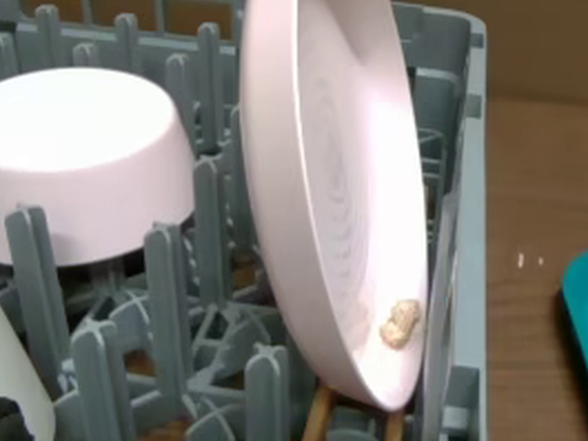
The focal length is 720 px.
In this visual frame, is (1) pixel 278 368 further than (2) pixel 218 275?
No

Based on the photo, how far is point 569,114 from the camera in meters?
0.570

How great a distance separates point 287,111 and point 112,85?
0.201 meters

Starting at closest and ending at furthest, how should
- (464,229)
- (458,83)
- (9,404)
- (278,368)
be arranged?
(9,404)
(278,368)
(464,229)
(458,83)

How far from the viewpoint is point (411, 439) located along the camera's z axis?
0.895ft

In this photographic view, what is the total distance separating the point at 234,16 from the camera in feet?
1.610

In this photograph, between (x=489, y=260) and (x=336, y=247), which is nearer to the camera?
(x=336, y=247)

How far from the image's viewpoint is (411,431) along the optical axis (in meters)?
0.279

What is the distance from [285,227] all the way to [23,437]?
0.323ft

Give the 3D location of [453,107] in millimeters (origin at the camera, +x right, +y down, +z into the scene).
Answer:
(107, -76, 470)

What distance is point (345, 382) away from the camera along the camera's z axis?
212 millimetres

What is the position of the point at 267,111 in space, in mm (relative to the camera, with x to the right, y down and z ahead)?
(-6, -28, 185)

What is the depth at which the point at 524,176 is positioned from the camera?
1.594ft

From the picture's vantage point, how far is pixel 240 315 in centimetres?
33.7

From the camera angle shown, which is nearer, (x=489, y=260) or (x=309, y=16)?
(x=309, y=16)

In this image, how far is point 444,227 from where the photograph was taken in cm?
31.4

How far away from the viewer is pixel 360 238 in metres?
0.319

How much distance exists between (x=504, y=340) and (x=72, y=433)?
7.83 inches

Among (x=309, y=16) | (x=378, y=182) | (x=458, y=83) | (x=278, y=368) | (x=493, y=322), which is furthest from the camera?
(x=458, y=83)

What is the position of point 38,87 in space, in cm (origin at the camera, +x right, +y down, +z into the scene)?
(-11.9, -6.4, 35.5)

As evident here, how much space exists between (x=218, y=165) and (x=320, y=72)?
57mm

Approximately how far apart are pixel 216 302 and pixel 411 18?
236 mm

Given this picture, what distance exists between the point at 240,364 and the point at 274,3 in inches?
6.84
